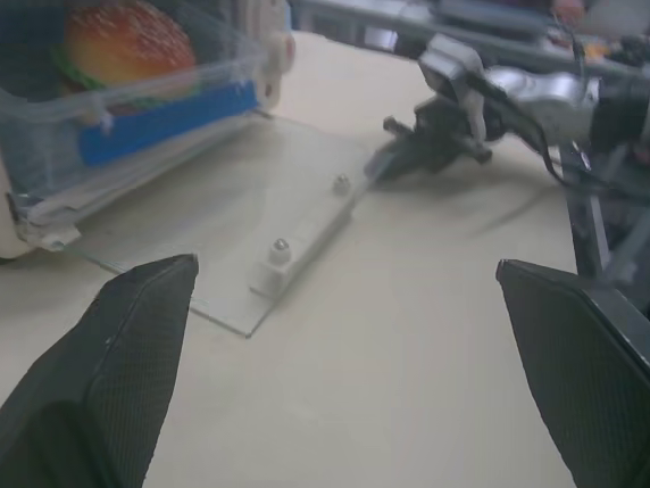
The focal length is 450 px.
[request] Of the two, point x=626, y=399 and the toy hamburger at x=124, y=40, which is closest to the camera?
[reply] Point x=626, y=399
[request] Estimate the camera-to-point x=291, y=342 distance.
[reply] 0.238 metres
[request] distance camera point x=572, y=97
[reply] 0.389 metres
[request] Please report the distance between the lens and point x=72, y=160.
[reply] 0.250 metres
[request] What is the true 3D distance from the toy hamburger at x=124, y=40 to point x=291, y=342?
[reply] 0.224 metres
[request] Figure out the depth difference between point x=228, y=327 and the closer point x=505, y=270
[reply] 0.141 metres
